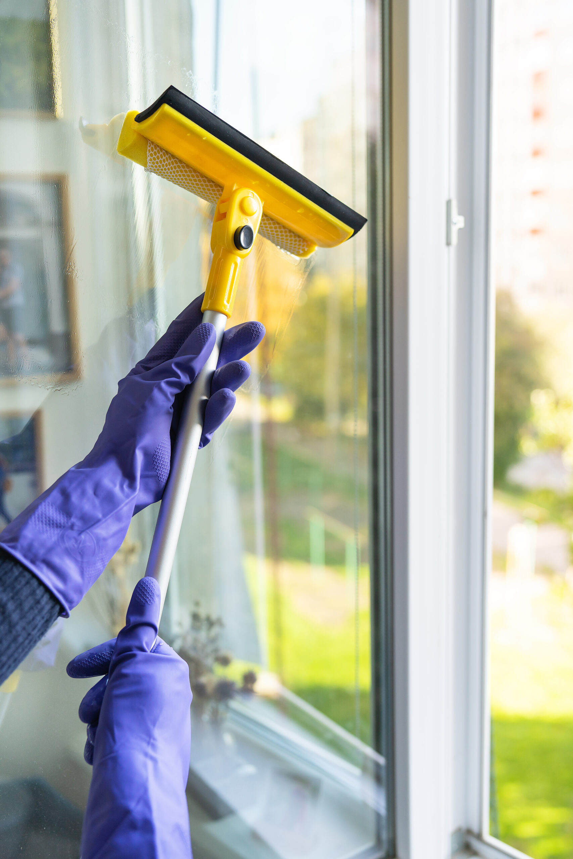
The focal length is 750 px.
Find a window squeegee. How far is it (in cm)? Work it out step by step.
Pixel: (233, 237)
Opposite edges: (164, 598), (233, 130)
Size in pixels = √((233 - 164)² + (598 - 130)²) = 473 px
Physical size ≈ 40.6 cm
Distance from the camera = focal length · physical size / size in pixels = 750 · 40.6 / 473 = 64.4 cm
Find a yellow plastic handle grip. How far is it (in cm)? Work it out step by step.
Pixel: (230, 246)
Opposite edges: (217, 309), (244, 189)
Size in pixels = √((244 - 217)² + (309 - 189)²) = 123 px
Physical size ≈ 10.6 cm
Distance from the camera = focal length · physical size / size in pixels = 750 · 10.6 / 123 = 64.6 cm
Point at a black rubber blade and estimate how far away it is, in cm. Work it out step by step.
Pixel: (253, 154)
Opposite edges: (160, 95), (363, 224)
Size in pixels = √((363 - 160)² + (224 - 95)²) = 241 px
Physical size ≈ 20.3 cm
Distance from the camera = focal length · physical size / size in pixels = 750 · 20.3 / 241 = 63.2 cm
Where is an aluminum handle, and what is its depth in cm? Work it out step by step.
Pixel: (184, 465)
Opposite edges: (160, 612), (217, 313)
Size in pixels = √((217 - 160)² + (612 - 313)²) = 304 px
Physical size ≈ 25.2 cm
Distance from the camera = focal length · physical size / size in pixels = 750 · 25.2 / 304 = 62.2 cm
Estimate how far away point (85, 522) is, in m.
0.57
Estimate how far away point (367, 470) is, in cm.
88.7
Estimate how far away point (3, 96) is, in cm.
62.4
